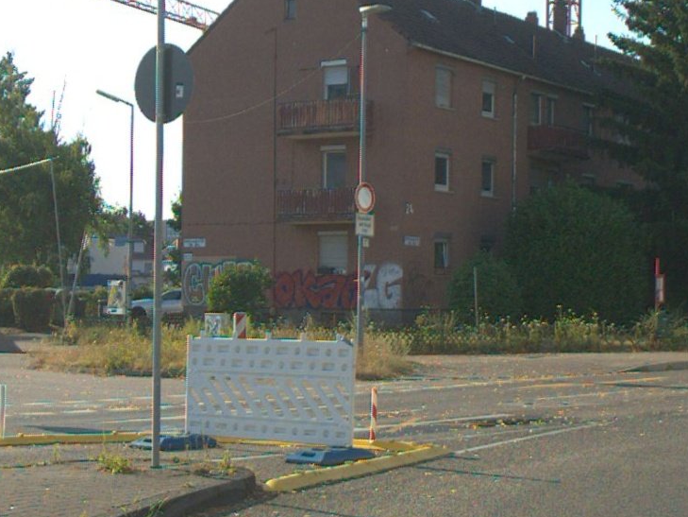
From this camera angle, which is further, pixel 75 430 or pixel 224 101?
pixel 224 101

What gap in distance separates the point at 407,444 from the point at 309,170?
37.8 metres

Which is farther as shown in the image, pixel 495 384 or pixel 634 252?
pixel 634 252

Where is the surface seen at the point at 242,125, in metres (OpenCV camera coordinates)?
(-3.64, -4.50, 54.18)

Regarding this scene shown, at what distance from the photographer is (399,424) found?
1821 centimetres

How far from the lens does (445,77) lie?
53.4 meters

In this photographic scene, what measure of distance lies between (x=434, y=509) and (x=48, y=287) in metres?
53.0

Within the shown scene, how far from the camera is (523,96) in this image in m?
58.3

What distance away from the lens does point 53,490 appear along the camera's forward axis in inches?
398

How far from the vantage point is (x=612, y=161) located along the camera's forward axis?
56825mm

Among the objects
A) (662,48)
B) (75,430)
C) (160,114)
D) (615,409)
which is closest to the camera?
(160,114)

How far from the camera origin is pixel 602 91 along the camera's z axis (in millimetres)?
58459

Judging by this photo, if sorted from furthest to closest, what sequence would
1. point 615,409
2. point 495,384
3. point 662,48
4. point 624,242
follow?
point 662,48, point 624,242, point 495,384, point 615,409

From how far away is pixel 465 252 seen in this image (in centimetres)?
5432

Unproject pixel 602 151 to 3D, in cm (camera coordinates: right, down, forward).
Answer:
(954, -374, 5692)

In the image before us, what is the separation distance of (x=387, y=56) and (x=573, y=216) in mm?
8159

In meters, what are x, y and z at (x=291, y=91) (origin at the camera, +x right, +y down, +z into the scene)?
(-1.86, -5.55, 53.20)

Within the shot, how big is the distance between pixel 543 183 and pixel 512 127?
3.38m

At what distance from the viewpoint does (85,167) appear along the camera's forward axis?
7199cm

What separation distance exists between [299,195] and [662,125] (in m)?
14.3

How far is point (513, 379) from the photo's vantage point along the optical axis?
28748 mm

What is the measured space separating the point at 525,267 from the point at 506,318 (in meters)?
3.96

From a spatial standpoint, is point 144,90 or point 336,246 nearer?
point 144,90
